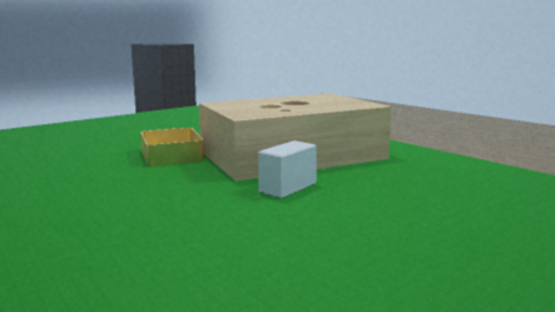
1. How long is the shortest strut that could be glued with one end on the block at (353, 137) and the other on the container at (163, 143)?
Approximately 0.2 inches
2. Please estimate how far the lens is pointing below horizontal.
Approximately 16 deg
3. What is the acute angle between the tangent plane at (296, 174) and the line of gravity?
Approximately 0 deg
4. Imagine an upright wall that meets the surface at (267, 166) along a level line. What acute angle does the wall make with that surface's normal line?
Approximately 90 deg
